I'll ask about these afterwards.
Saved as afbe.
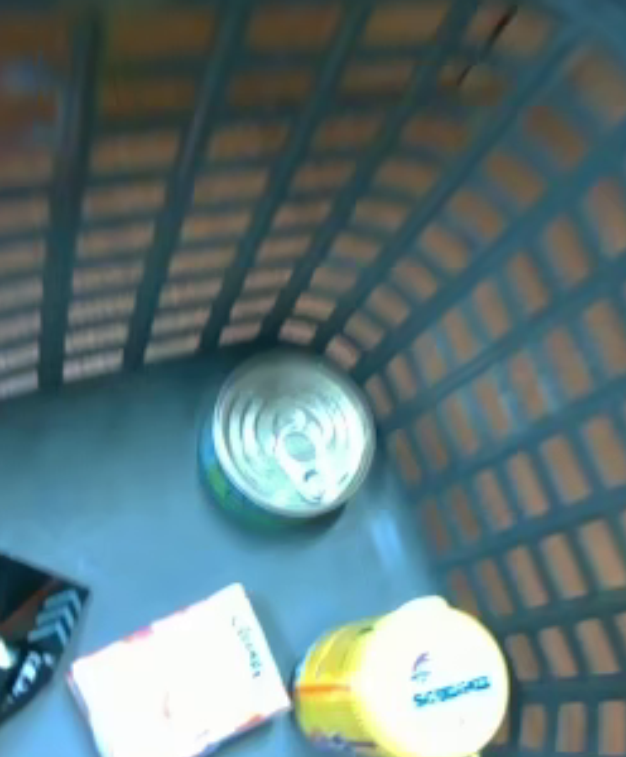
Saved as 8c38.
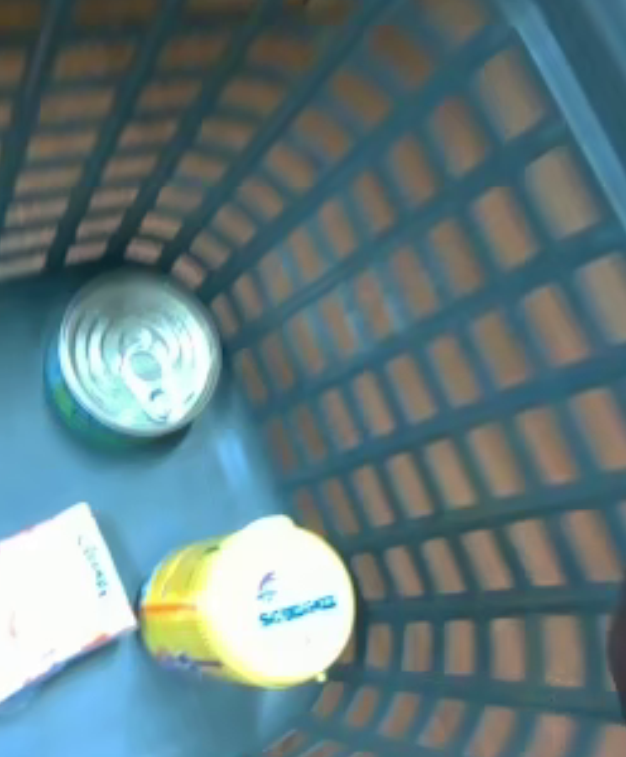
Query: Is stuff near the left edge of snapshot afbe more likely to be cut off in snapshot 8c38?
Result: yes
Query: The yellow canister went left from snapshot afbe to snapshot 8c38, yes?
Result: yes
